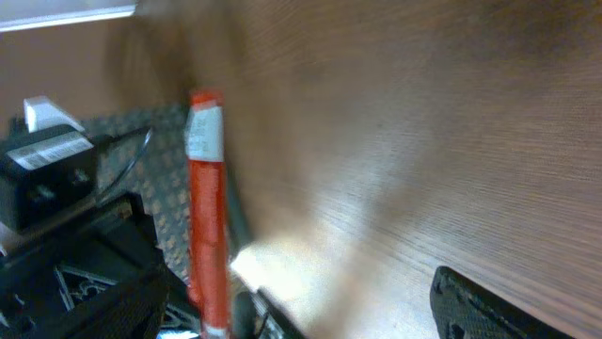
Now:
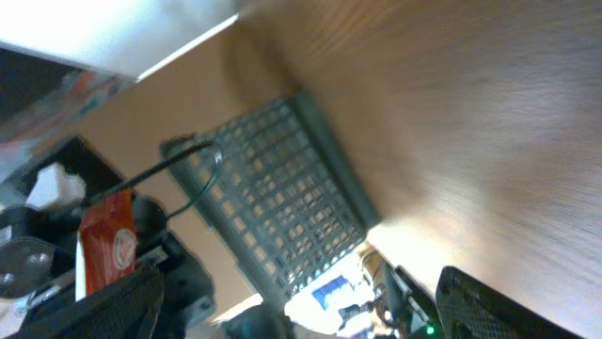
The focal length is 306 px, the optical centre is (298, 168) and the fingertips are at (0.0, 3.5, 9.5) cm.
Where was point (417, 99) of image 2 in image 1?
[324, 130]
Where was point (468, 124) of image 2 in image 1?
[363, 156]
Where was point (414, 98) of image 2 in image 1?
[323, 129]
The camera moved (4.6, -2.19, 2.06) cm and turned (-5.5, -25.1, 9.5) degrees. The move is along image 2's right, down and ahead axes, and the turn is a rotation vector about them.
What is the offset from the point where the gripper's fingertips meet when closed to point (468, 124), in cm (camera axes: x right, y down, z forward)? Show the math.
Match in image 1: (363, 156)
Lens distortion: small
With the camera's turn undone = (363, 156) rotated by (5.5, 25.1, -9.5) degrees = (524, 94)
Disparity in x = 524 - 468 = 56 px
Pixels from centre = 524 - 298 = 226 px
Depth = (focal length * move right - pixels from centre * move ahead) / disparity = (306 * 4.6 - 226 * 2.06) / 56 = (1407.6 - 465.56) / 56 = 942.04 / 56 = 16.8 cm
Right of the camera = (x - centre x) * depth / focal length = (468 - 298) * 16.8 / 306 = 9.3 cm
Down from the camera = (y - centre y) * depth / focal length = (124 - 168) * 16.8 / 306 = -2.4 cm
From the fingertips = (right, down, depth) - fingertips = (9.3, -2.4, 16.8) - (0.0, 3.5, 9.5) = (9.3, -5.9, 7.3) cm
Between the fingers? no
